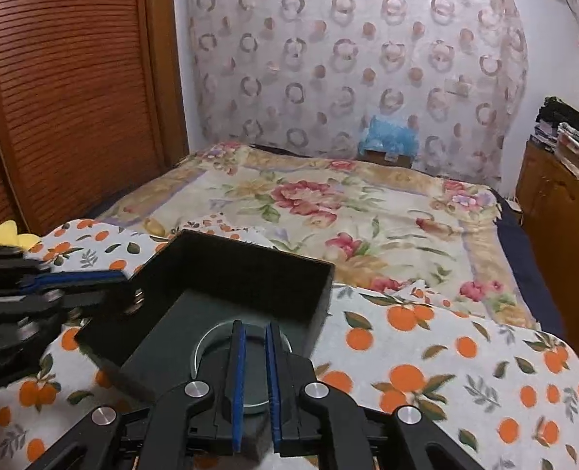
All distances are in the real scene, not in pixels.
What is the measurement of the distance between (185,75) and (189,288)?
2.166 metres

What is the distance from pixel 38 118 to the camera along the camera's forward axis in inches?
24.15

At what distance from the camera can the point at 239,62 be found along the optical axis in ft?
5.929

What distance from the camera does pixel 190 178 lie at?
1.105 metres

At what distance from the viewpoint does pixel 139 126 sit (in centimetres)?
108.1

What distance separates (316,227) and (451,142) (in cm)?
137.5

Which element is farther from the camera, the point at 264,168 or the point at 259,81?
the point at 259,81

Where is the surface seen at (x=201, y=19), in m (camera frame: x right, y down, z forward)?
(-0.571, -1.574, 1.669)

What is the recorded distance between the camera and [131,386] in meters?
0.137

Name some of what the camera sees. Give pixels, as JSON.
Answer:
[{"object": "bangle", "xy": [208, 343]}]

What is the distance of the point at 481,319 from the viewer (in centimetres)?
22.2

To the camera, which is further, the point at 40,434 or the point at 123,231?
the point at 123,231

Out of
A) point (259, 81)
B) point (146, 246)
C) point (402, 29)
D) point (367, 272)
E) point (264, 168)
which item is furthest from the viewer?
point (259, 81)

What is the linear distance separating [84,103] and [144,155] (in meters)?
0.398

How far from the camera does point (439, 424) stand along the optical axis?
151 mm

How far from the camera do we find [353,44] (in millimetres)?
1571

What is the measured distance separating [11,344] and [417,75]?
6.666 feet

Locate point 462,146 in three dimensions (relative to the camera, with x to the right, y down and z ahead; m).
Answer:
(1.122, -0.579, 1.630)
